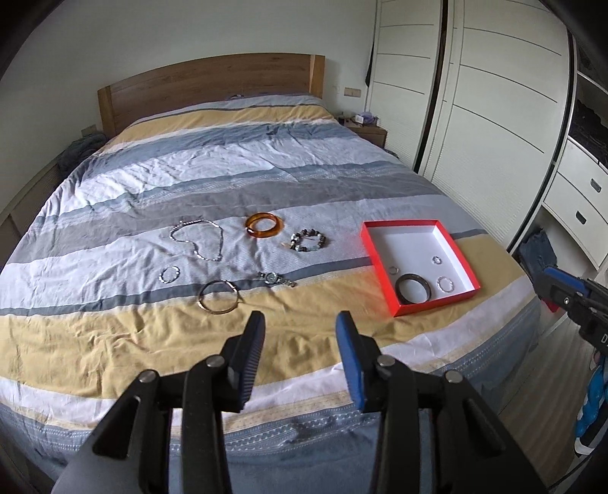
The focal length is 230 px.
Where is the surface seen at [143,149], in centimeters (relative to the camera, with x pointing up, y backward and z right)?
(55.5, -92.5, -82.5)

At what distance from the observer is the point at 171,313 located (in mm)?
328

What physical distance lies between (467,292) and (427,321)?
10.8cm

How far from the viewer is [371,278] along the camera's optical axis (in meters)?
0.415

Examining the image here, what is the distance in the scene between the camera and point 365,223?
0.470 m

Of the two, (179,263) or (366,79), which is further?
(366,79)

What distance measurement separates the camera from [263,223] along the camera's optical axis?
0.508 metres

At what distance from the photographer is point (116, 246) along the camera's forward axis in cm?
41.9

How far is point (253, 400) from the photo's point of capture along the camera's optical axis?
25.1cm

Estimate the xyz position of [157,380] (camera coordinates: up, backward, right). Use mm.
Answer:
(-43, -61, -50)

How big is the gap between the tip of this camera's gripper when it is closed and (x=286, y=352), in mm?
201

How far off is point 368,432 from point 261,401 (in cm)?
13.7

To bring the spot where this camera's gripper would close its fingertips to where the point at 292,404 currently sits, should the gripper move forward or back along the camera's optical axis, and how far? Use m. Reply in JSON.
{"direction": "forward", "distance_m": 0.113}

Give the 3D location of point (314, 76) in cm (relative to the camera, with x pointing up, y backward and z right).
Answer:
(145.6, -148.9, 11.3)

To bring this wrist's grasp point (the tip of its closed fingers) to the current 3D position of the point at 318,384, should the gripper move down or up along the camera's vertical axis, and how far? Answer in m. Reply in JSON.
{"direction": "down", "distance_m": 0.130}

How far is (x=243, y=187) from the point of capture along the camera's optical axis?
2.040ft

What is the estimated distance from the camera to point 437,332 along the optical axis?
0.323 metres

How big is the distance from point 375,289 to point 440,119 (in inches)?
57.81

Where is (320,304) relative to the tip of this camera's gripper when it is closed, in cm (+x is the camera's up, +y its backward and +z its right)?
(-4.3, -23.7, 3.2)

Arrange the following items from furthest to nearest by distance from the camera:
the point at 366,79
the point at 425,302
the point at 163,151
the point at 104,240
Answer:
the point at 366,79, the point at 163,151, the point at 104,240, the point at 425,302

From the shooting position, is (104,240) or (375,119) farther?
(375,119)

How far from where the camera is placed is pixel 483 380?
0.249 meters

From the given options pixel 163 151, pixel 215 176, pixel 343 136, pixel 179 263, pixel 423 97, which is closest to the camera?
pixel 179 263

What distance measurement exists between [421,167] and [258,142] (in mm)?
1229

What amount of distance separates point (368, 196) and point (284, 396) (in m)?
0.529

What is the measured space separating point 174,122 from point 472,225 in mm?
1593

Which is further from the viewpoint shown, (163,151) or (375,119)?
(375,119)
